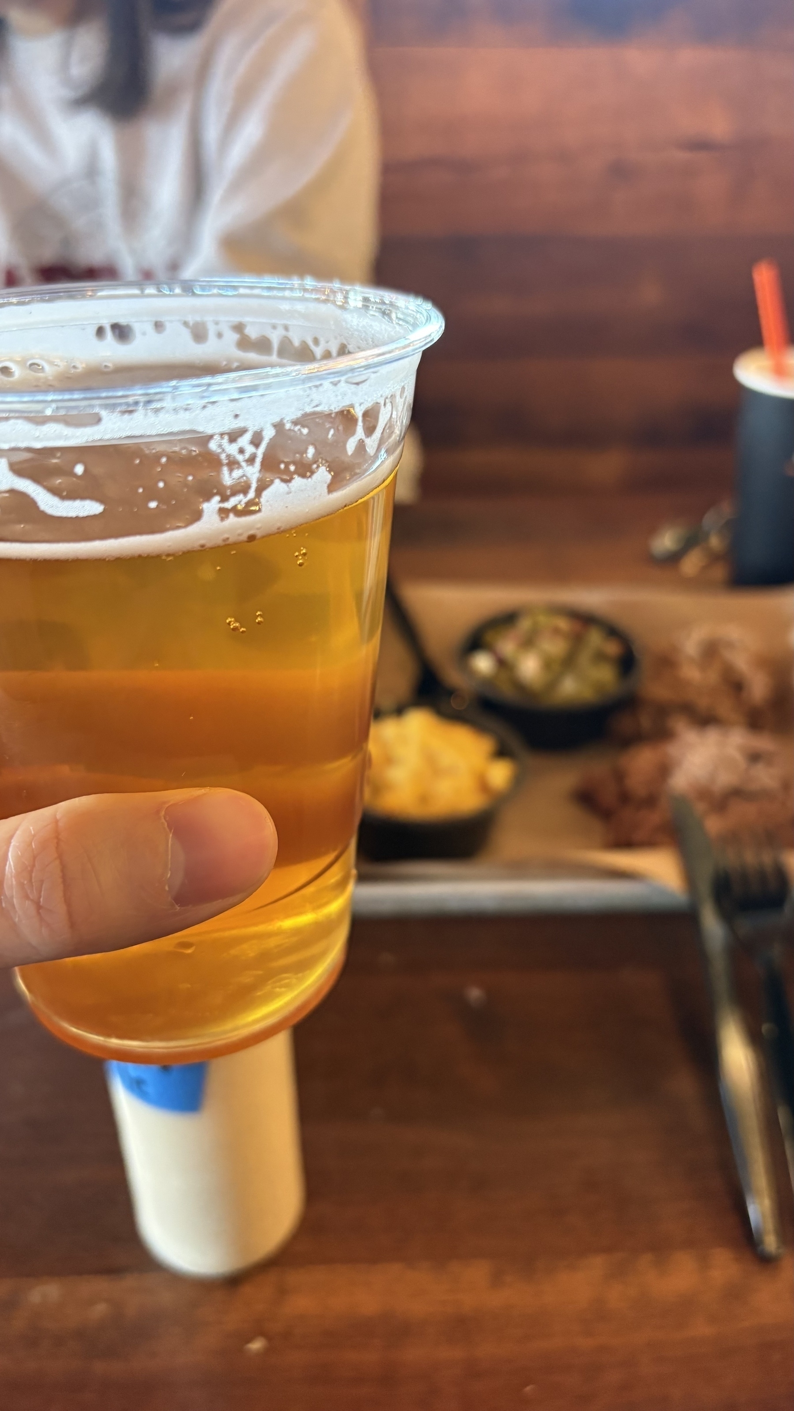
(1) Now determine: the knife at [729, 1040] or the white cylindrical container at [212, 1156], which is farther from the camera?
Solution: the knife
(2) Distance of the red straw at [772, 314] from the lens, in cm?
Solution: 70.3cm
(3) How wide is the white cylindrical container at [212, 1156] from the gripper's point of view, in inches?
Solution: 1.9in
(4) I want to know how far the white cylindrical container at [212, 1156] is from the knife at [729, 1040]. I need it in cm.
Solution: 17.4cm
